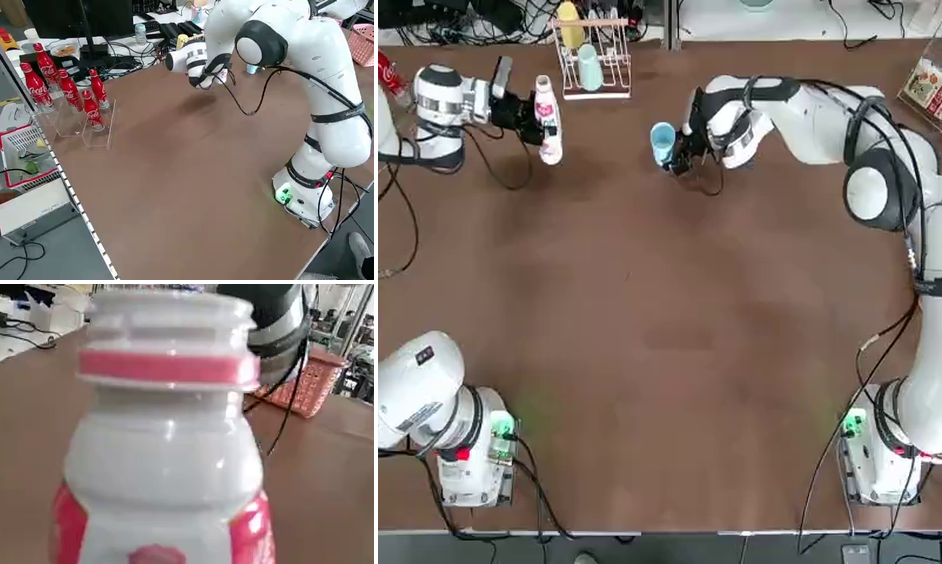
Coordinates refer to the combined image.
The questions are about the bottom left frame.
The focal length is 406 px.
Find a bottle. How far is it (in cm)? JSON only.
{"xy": [164, 520], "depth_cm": 7.6}
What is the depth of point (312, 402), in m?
1.139
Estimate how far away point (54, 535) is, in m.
0.084
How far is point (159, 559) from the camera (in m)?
0.076
